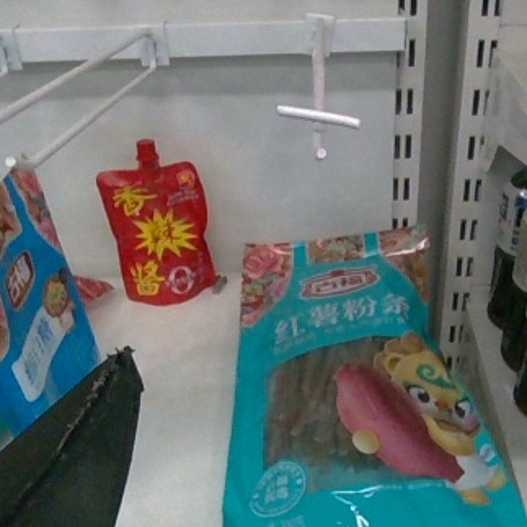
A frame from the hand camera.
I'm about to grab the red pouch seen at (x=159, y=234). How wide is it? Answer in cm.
10 cm
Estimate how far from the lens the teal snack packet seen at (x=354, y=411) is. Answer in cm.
48 cm
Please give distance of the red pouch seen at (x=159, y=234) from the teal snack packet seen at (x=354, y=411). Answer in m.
0.29 m
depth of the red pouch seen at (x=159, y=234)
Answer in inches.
26 in
